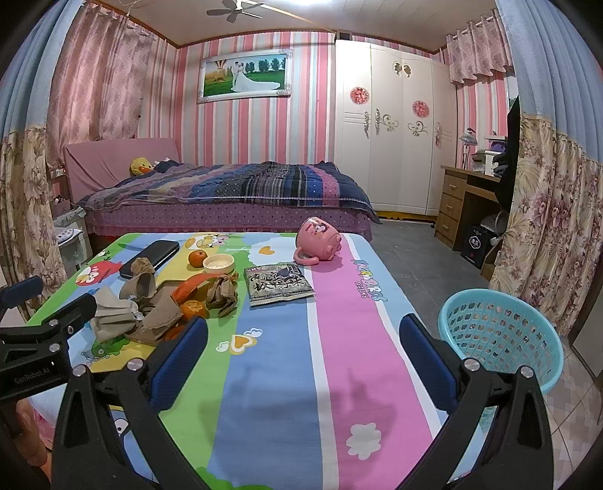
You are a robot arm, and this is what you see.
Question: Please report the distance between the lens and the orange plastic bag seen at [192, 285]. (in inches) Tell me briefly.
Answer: Roughly 11.9 in from the viewpoint.

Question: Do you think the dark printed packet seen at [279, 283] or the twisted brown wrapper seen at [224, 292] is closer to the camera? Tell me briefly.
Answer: The twisted brown wrapper is closest.

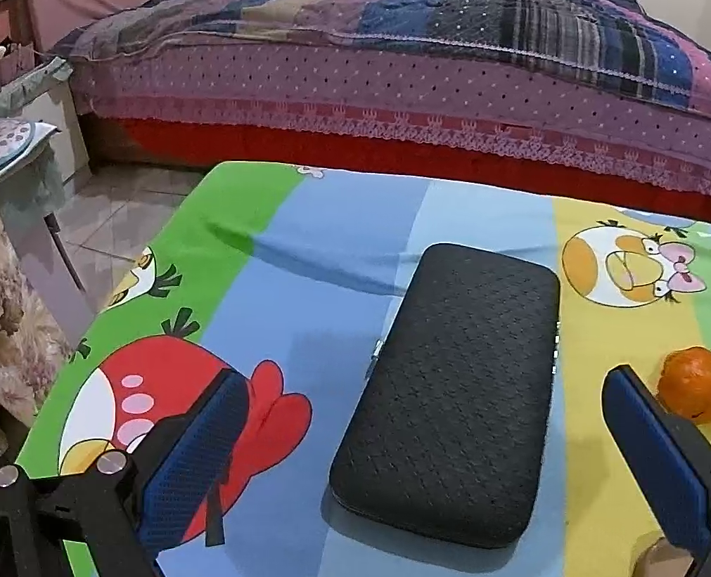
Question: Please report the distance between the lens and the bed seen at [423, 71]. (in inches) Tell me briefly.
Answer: Roughly 32.9 in from the viewpoint.

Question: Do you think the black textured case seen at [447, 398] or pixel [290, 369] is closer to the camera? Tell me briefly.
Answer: The black textured case seen at [447, 398] is closest.

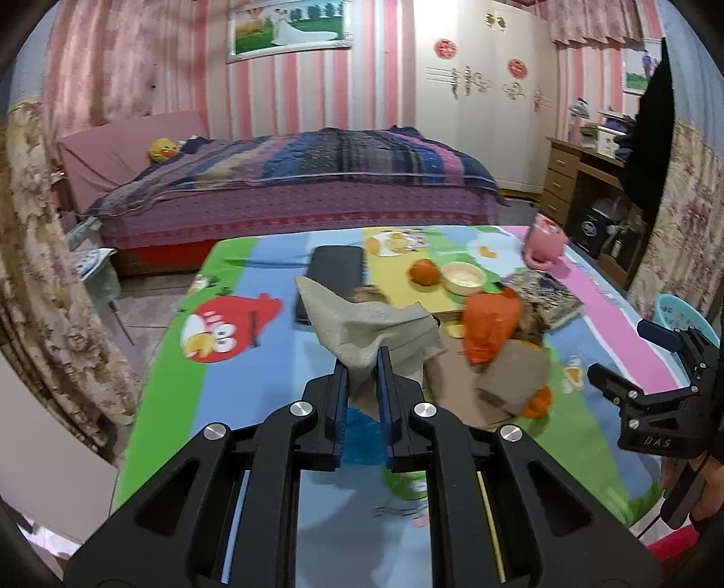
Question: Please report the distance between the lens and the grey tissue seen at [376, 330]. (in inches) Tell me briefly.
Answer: Roughly 4.8 in from the viewpoint.

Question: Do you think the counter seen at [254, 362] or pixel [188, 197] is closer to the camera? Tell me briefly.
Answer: The counter seen at [254, 362] is closest.

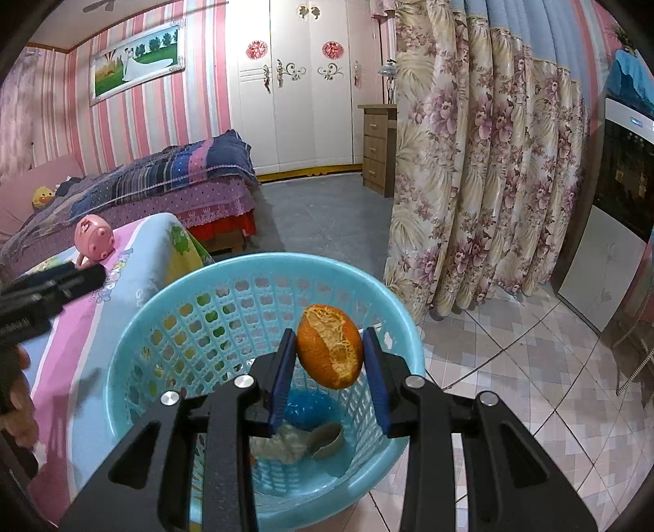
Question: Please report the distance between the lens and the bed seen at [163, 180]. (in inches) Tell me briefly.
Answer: Roughly 35.4 in from the viewpoint.

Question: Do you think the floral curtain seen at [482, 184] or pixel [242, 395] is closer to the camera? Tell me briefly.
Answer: Pixel [242, 395] is closest.

